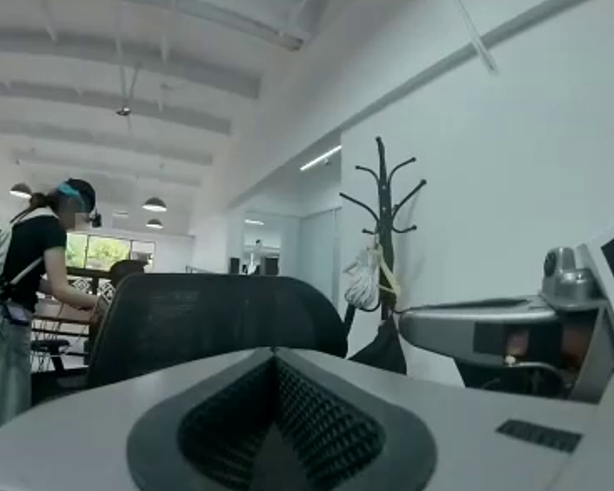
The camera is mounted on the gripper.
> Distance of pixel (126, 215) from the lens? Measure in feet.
14.6
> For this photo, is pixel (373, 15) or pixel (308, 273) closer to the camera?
pixel (373, 15)
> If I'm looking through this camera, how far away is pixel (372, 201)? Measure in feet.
4.7
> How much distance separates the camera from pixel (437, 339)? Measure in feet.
0.5
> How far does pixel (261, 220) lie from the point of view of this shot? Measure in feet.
15.3
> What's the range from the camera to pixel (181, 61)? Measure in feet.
7.7
